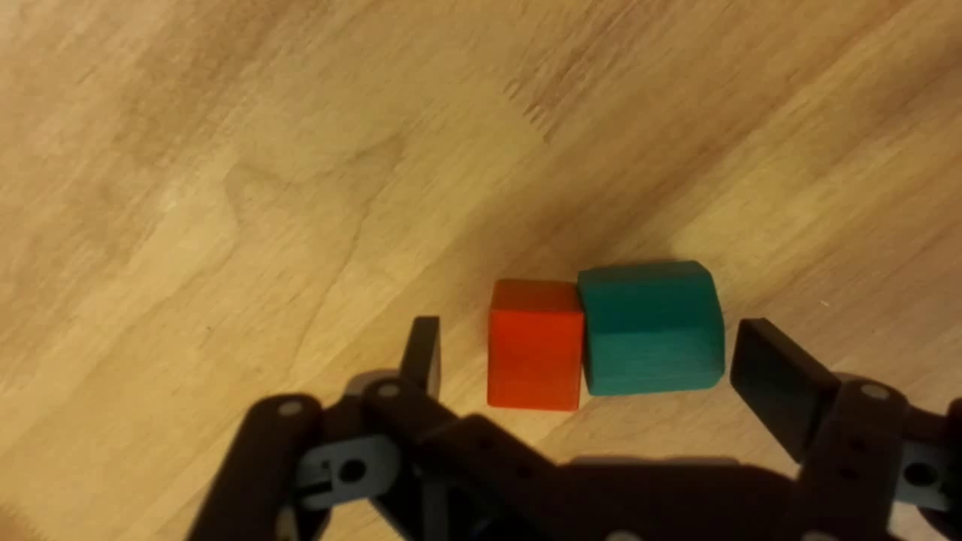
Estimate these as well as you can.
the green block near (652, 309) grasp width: 3.8 cm
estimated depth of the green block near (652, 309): 15.8 cm
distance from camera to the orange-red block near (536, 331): 16.0 cm
